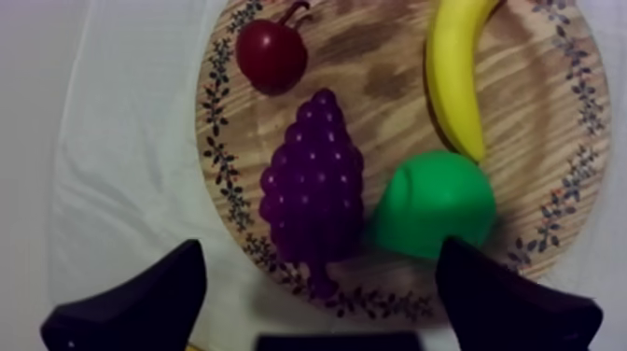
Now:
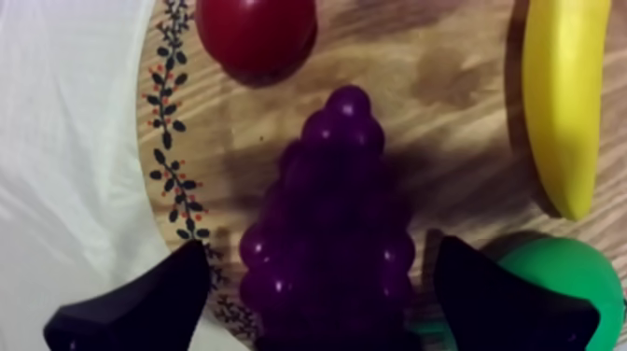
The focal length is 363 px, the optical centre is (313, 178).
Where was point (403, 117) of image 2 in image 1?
[360, 107]
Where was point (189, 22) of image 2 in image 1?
[230, 56]
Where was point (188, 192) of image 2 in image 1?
[228, 163]
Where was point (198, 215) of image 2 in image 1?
[235, 177]
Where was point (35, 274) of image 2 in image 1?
[99, 247]
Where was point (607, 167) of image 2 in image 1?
[507, 128]
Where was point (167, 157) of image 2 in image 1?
[216, 141]
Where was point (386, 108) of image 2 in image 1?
[349, 103]
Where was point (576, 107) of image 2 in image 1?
[452, 83]
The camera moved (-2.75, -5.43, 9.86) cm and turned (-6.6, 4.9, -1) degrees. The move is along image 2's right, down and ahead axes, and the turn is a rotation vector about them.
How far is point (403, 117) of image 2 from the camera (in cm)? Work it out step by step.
In image 1: (360, 107)
Lens distortion: small
With the camera's turn undone = (360, 107) rotated by (6.6, -4.9, 1) degrees = (331, 64)
Disparity in x = 331 − 403 = -72 px
Pixels from centre = 331 − 313 = 18 px
Depth = (focal length × move right − pixels from centre × move ahead) ÷ disparity = (363 × (-2.75) − 18 × 9.86) ÷ (-72) = (-998.25 − 177.48) ÷ (-72) = -1175.73 ÷ (-72) = 16.3 cm
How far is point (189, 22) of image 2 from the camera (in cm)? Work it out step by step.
In image 1: (230, 56)
Lens distortion: too large to triangulate
Estimated depth ≈ 16.7 cm
